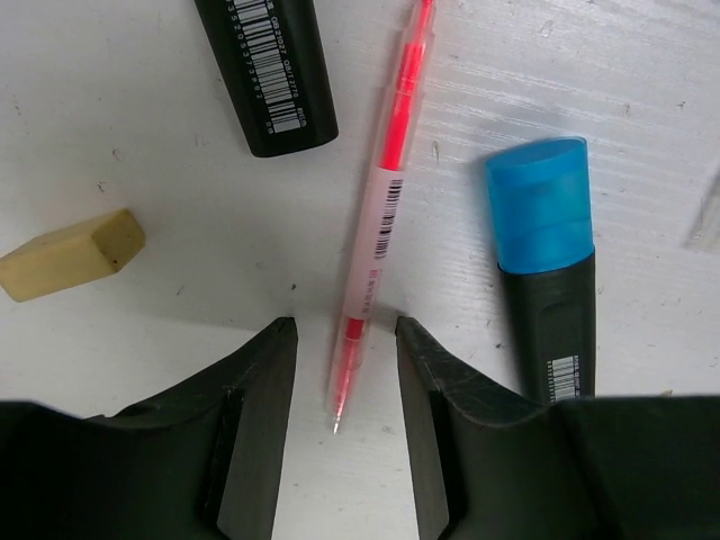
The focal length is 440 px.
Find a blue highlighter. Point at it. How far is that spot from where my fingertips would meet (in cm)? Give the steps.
Where the fingertips would meet: pixel (345, 324), depth: about 14.9 cm
Blue highlighter: pixel (538, 180), depth: about 11.1 cm
Forward = object depth - fingertip depth = 11.1 - 14.9 = -3.8 cm
Right of the fingertips: about 5.0 cm
Down from the fingertips: about -4.0 cm
Straight-line distance = sqrt(forward^2 + right^2 + down^2) = sqrt((-3.8)^2 + 5.0^2 + (-4.0)^2) = 7.4 cm
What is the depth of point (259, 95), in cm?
10.4
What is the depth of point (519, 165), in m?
0.110
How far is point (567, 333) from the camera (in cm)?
13.4
